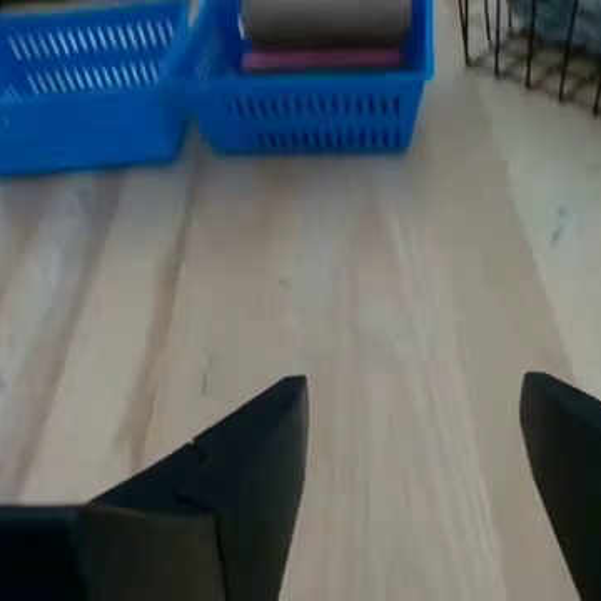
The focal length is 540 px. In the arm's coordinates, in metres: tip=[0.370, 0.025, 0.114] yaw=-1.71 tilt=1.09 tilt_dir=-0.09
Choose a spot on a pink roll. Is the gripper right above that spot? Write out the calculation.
Pink roll: pixel (324, 60)
Going straight down, the gripper lands at: (421, 558)
Error right in the picture: about -0.041 m
Error up in the picture: about 0.281 m
Picture right, in the arm's axes = (cos(yaw), sin(yaw)) = (cos(-1.71), sin(-1.71)) = (-0.139, -0.990)
Picture up, in the arm's axes = (-sin(yaw), cos(yaw)) = (0.990, -0.139)
Move = error right * picture right + error up * picture up = -0.041 * (-0.139, -0.990) + 0.281 * (0.990, -0.139) = (0.284, 0.002) m
New position = tip + move = (0.370, 0.025) + (0.284, 0.002) = (0.654, 0.027) m
Distance to move = sqrt(0.284^2 + 0.002^2) = 0.284 m
Lined up (within 0.02 m)? 0.284 >= 0.02, so no
